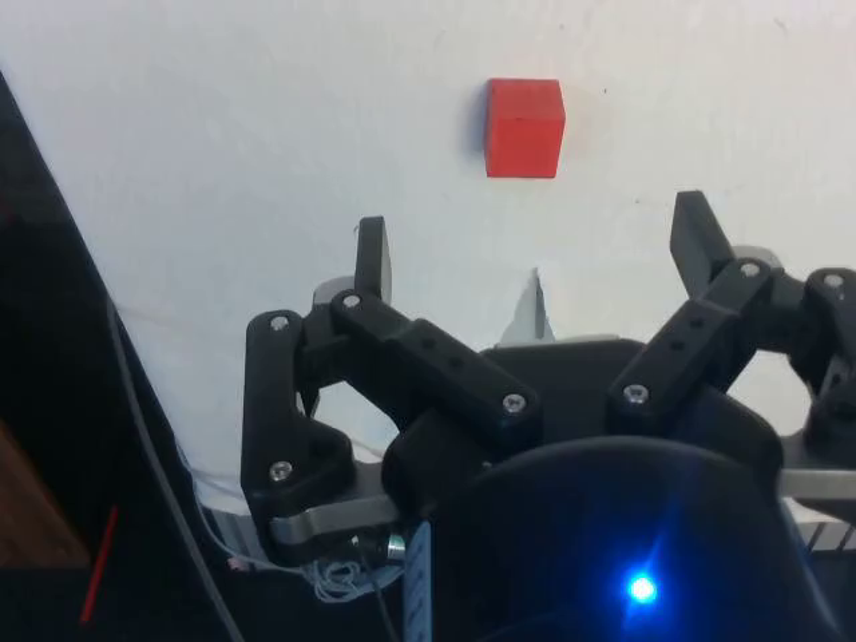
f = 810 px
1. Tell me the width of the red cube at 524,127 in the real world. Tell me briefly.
0.053 m or so.
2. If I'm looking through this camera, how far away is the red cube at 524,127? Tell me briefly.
Roughly 0.543 m.
